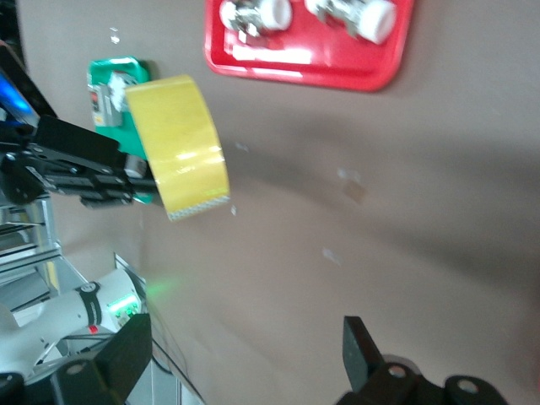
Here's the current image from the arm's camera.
From the lens, the red tray at (314, 52) is about 45 centimeters away.
To face the red tray at (314, 52) head-on, the hand should translate 7 centimeters right and 23 centimeters up.
